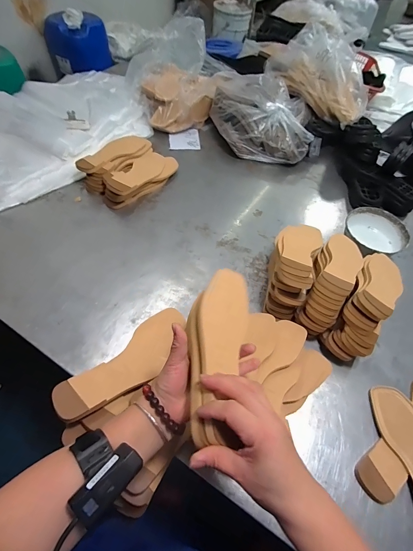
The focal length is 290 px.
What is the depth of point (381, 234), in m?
0.673
